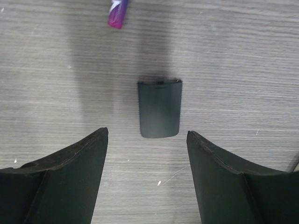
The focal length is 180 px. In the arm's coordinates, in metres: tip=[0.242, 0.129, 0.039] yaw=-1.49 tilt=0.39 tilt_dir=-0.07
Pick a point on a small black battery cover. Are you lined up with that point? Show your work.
Small black battery cover: at (159, 108)
Spot straight below the gripper: (145, 119)
Gap right in the picture ~ 0.012 m
Gap up in the picture ~ 0.011 m
Picture right, in the arm's axes = (cos(yaw), sin(yaw)) = (cos(-1.49), sin(-1.49)) = (0.081, -0.997)
Picture up, in the arm's axes = (-sin(yaw), cos(yaw)) = (0.997, 0.081)
Move = gap right * picture right + gap up * picture up = 0.012 * (0.081, -0.997) + 0.011 * (0.997, 0.081) = (0.012, -0.011) m
Target = tip + move = (0.242, 0.129) + (0.012, -0.011) = (0.254, 0.118) m
Distance to move = sqrt(0.012**2 + (-0.011)**2) = 0.016 m
Lined up (within 0.02 m)? 0.016 < 0.02, so yes
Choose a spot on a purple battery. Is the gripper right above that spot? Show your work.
Purple battery: at (117, 11)
Spot straight below the gripper: (145, 119)
Gap right in the picture ~ -0.019 m
Gap up in the picture ~ 0.089 m
Picture right, in the arm's axes = (cos(yaw), sin(yaw)) = (cos(-1.49), sin(-1.49)) = (0.081, -0.997)
Picture up, in the arm's axes = (-sin(yaw), cos(yaw)) = (0.997, 0.081)
Move = gap right * picture right + gap up * picture up = -0.019 * (0.081, -0.997) + 0.089 * (0.997, 0.081) = (0.087, 0.026) m
Target = tip + move = (0.242, 0.129) + (0.087, 0.026) = (0.329, 0.155) m
Distance to move = sqrt(0.087**2 + 0.026**2) = 0.091 m
Lined up (within 0.02 m)? 0.091 >= 0.02, so no
